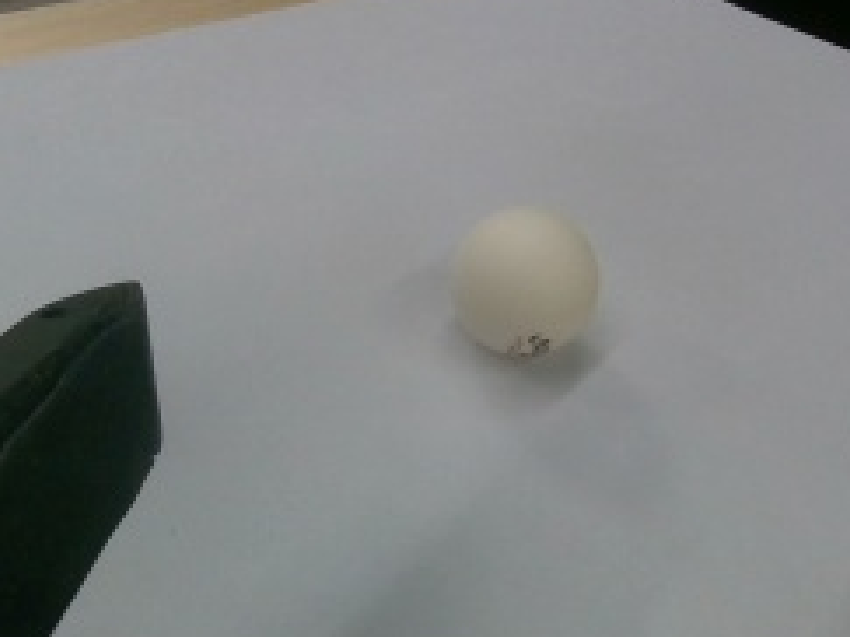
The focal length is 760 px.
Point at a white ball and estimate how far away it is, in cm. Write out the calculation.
Position in the image: (522, 260)
Edge pixels: (526, 208), (526, 355)
Size in pixels = 355 - 208 = 147 px
Real size ≈ 3.8 cm
Depth = focal length · real size / size in pixels = 760 · 3.8 / 147 = 19.6 cm
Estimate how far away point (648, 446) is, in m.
0.194
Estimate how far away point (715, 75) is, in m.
0.378
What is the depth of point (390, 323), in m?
0.217
